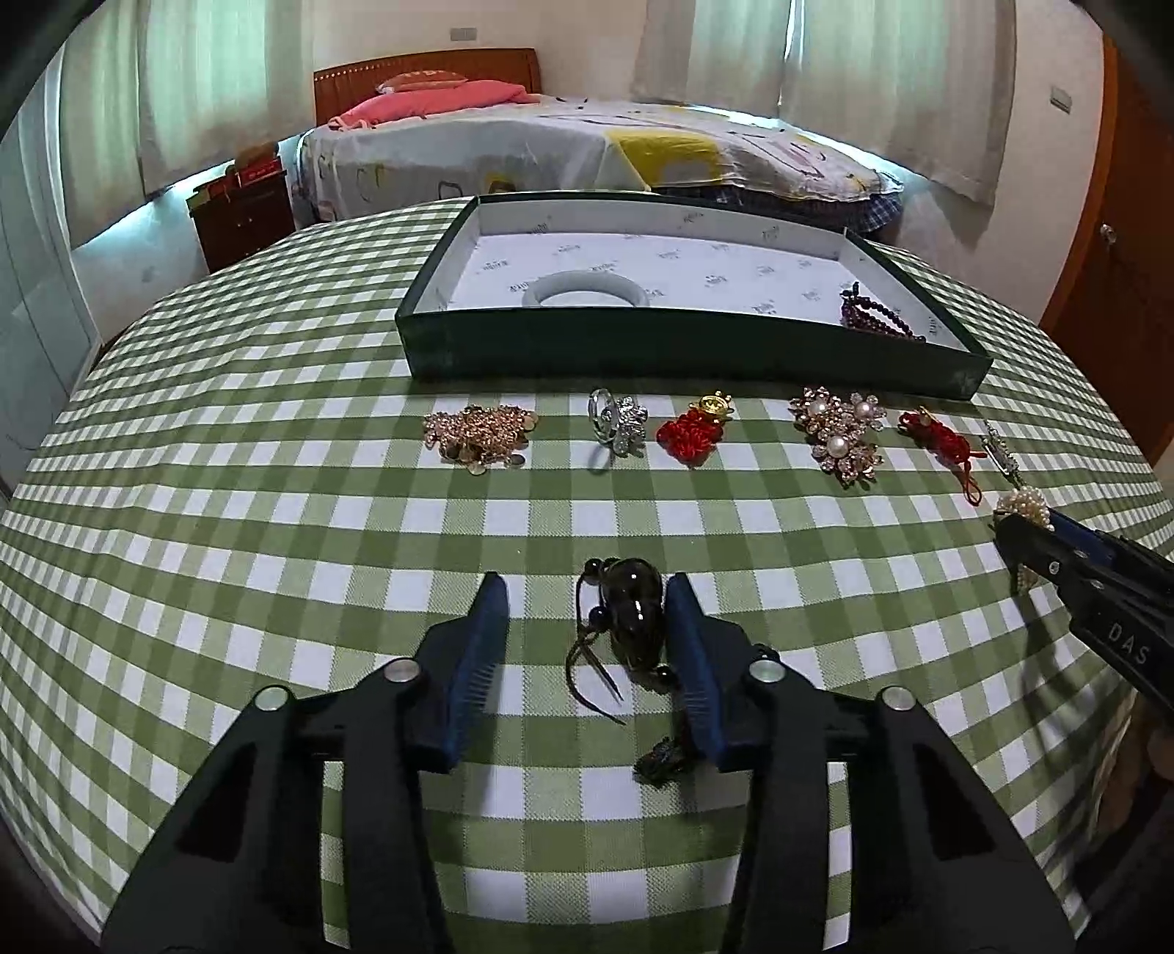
Q1. If this photo were mirrored by mistake, on which side of the pearl brooch would the dark pendant appear, left or right?
A1. right

Q2. Quick one: tapping the dark pendant to move it nearer the pearl brooch. right or left side, as seen in the image?
A2. left

